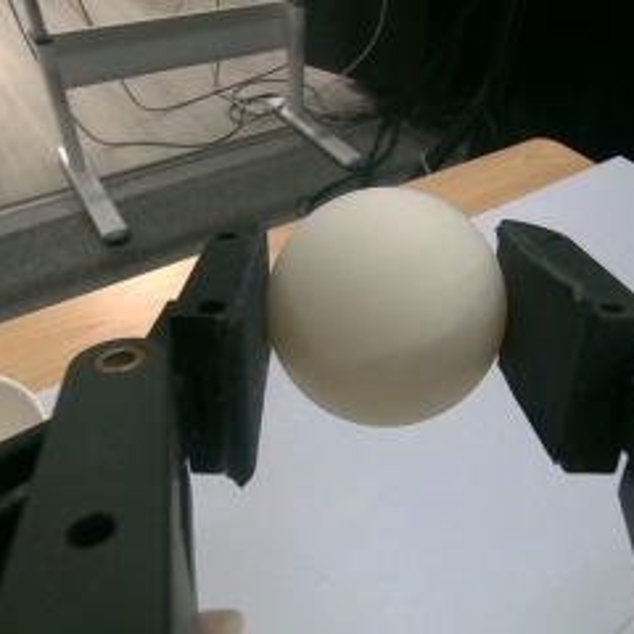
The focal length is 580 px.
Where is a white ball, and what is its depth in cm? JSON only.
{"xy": [387, 286], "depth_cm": 9.9}
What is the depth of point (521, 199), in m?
0.568
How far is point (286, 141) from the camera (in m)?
2.034
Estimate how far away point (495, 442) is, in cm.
35.9
